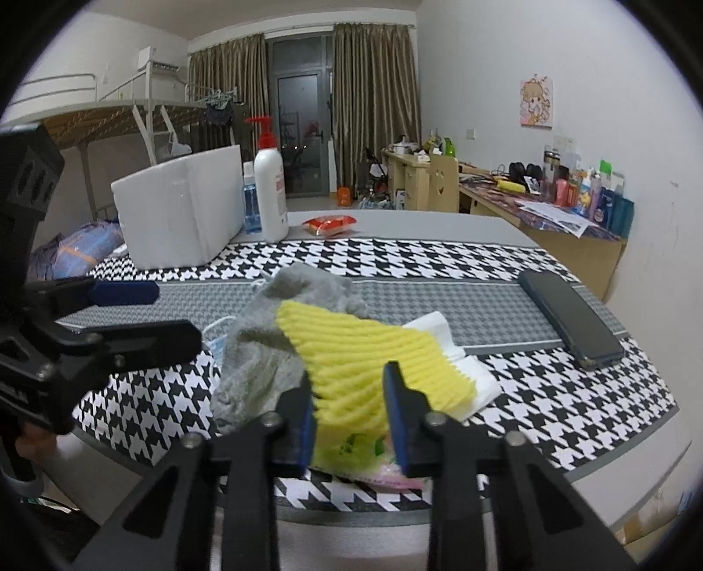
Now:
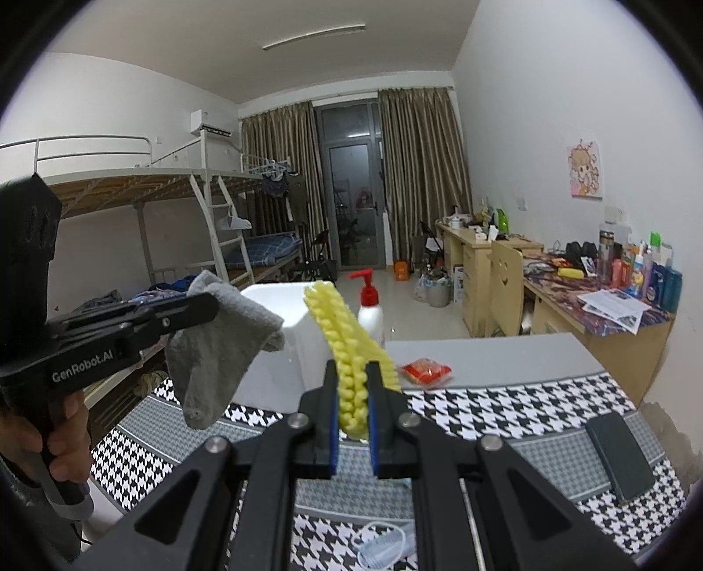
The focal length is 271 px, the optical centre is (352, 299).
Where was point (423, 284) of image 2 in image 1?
[364, 206]
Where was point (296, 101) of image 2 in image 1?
[248, 34]
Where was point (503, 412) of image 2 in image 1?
[413, 257]
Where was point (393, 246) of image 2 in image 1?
[337, 173]
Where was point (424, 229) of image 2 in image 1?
[369, 156]
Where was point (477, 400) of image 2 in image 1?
[383, 247]
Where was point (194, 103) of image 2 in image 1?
[144, 40]
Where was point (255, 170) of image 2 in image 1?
[200, 101]
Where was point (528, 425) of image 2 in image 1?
[443, 269]
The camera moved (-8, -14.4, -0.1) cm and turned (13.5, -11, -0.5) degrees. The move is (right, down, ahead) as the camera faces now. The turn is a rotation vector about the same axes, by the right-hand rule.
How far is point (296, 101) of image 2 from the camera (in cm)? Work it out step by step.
In image 1: (248, 34)
Lens distortion: too large to triangulate
Depth ≈ 325.1 cm
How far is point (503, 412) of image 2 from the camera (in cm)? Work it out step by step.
In image 1: (413, 257)
Lens distortion: too large to triangulate
Depth ≈ 33.4 cm
